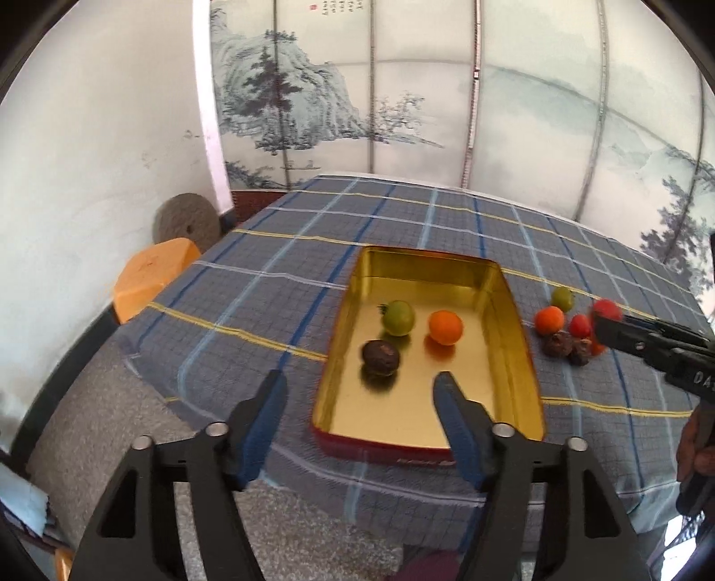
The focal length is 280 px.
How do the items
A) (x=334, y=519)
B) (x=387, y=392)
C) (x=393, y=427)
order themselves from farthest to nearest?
(x=334, y=519), (x=387, y=392), (x=393, y=427)

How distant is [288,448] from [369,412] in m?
0.078

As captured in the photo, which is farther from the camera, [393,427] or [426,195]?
[426,195]

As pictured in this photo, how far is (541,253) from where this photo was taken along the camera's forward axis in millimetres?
426

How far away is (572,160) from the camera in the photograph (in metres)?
0.681

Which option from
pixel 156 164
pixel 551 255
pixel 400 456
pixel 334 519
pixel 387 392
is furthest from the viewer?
pixel 156 164

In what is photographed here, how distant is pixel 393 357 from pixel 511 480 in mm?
191

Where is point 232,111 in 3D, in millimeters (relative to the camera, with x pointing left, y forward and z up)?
(733, 1185, 1111)

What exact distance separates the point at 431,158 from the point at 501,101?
39.4cm

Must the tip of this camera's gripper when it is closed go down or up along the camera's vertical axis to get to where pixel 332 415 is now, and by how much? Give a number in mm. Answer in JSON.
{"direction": "down", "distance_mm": 63}

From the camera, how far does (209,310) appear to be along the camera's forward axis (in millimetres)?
323

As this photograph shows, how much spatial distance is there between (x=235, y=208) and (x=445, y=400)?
76.63 inches

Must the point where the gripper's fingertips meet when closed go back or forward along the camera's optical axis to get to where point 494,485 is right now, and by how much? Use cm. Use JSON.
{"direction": "back", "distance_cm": 7.7}

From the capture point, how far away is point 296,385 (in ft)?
0.814

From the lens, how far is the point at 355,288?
1.013 ft

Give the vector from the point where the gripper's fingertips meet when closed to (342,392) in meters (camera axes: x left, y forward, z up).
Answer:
(0.014, 0.113, -0.047)

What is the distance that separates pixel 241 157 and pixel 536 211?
62.03 inches

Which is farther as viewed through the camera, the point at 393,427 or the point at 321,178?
the point at 321,178

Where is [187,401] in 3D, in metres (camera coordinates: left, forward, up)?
(0.189, 0.247, -0.109)

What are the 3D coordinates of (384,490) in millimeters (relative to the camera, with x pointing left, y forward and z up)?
(-21, 182, -148)

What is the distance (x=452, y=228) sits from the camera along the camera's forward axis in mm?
480

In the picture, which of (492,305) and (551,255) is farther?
(551,255)

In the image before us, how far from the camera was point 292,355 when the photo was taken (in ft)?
0.900

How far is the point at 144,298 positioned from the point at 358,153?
110.5 cm

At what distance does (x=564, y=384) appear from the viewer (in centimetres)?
23.0

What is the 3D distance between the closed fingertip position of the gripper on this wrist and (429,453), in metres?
0.082

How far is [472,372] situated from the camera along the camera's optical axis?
0.255m
